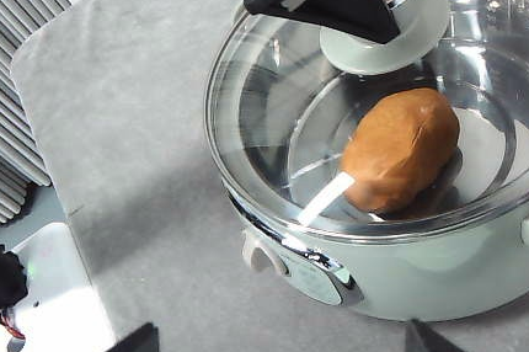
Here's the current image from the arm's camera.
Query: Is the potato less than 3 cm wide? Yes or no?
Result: No
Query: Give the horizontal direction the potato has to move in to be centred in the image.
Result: Left
